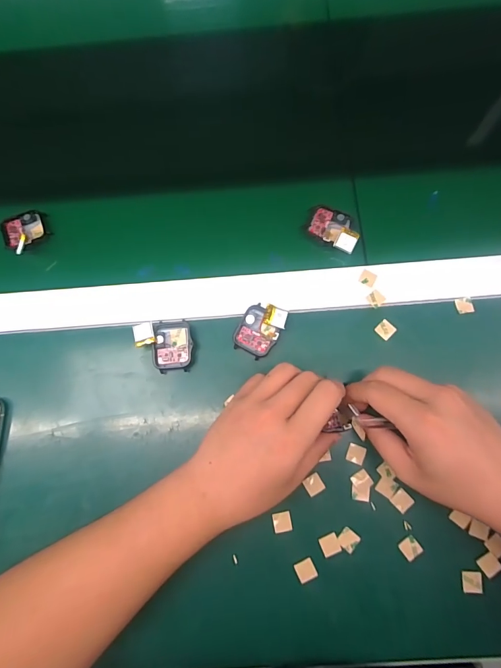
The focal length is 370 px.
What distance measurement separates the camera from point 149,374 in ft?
1.161

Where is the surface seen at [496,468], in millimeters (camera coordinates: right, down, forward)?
(165, 91, 251)

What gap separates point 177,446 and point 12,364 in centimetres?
17.9

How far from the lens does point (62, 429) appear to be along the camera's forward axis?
349 mm

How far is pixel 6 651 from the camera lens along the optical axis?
0.245 m

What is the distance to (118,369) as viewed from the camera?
0.358m

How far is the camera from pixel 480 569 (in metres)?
0.313

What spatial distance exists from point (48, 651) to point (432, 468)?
29.0 cm

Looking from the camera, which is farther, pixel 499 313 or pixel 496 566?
pixel 499 313

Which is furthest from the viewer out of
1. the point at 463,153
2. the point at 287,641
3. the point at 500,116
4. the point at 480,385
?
the point at 463,153

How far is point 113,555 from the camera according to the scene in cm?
26.9

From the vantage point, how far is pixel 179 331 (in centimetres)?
35.7

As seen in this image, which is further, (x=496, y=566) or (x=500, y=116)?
(x=500, y=116)

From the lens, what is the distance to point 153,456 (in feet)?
1.114

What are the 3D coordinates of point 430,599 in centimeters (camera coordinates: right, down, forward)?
(15.2, 22.5, 31.5)

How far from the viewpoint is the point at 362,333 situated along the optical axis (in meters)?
0.354

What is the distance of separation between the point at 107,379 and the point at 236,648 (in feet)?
0.844

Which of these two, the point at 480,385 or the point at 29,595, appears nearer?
the point at 29,595

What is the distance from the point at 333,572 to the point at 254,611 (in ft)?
0.245

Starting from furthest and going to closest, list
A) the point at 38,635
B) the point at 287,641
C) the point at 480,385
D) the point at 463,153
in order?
the point at 463,153, the point at 480,385, the point at 287,641, the point at 38,635

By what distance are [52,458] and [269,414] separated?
0.214 m

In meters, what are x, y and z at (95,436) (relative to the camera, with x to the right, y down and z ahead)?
(-0.144, 0.095, 0.346)

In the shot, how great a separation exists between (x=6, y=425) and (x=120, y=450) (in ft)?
0.380
